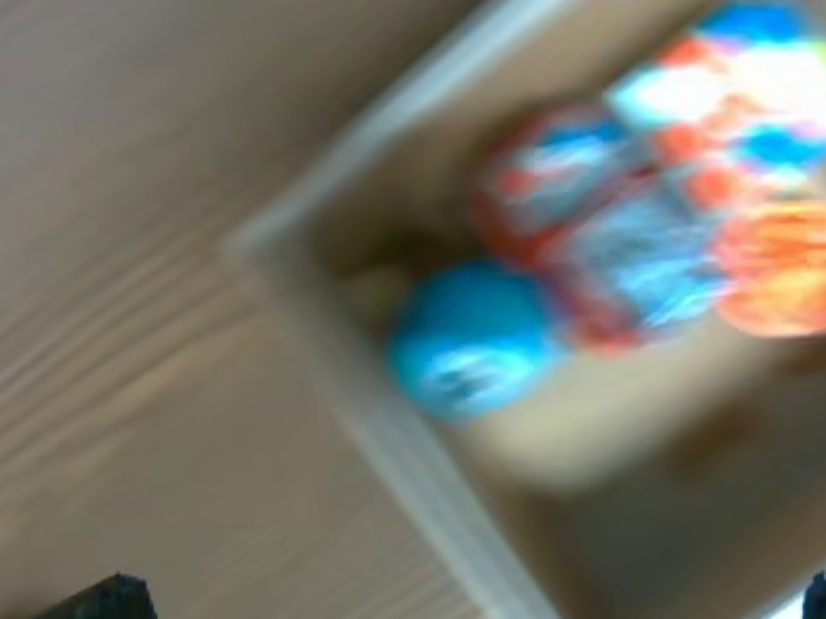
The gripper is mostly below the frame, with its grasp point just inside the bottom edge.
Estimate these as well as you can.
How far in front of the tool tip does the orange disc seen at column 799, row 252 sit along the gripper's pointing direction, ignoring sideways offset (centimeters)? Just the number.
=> 16.2
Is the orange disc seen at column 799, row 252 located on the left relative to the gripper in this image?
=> no
